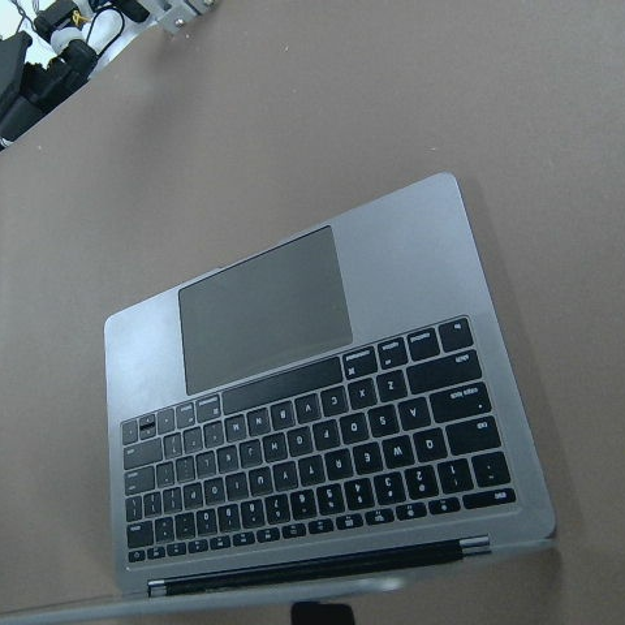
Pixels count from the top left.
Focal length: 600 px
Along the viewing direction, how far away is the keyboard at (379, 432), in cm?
34.9
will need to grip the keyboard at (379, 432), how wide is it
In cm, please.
10.2
